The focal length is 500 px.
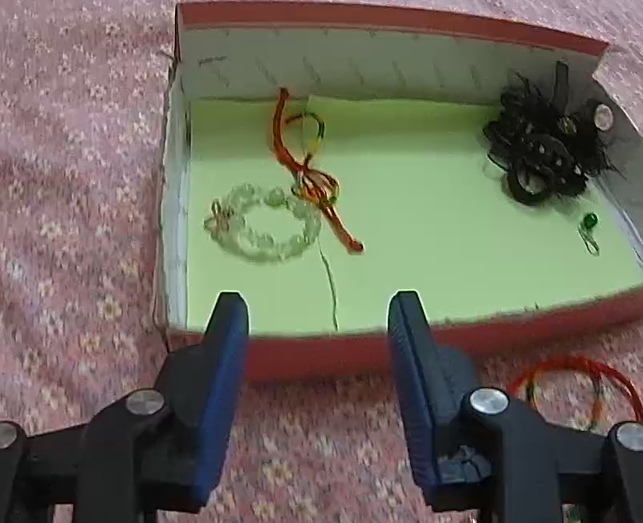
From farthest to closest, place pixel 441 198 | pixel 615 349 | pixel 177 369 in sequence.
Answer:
pixel 441 198 → pixel 615 349 → pixel 177 369

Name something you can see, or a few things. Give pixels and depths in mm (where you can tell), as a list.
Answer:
- small green charm (588, 224): 269 mm
- red string bracelet (579, 383)
- red-orange cord (314, 174)
- red open box (547, 331): 200 mm
- clear bead bracelet (266, 224)

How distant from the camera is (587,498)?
65mm

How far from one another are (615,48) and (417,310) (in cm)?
44.3

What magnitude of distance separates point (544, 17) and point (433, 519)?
44.2 cm

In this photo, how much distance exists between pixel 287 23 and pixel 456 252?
5.82 inches

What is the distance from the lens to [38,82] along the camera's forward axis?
293mm

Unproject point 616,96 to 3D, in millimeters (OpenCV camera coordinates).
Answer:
(257, -133, 354)

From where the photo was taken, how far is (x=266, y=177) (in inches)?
10.46

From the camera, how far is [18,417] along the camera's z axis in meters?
0.170

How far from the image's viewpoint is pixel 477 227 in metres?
0.263

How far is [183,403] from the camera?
0.274 ft

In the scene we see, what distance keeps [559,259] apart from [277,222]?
0.515ft

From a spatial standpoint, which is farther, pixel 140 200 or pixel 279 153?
pixel 279 153

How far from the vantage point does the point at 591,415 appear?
0.204m

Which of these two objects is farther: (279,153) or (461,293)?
(279,153)

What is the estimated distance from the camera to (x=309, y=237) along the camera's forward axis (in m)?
0.242

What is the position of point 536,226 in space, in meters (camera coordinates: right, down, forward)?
(0.125, -0.018, 0.269)
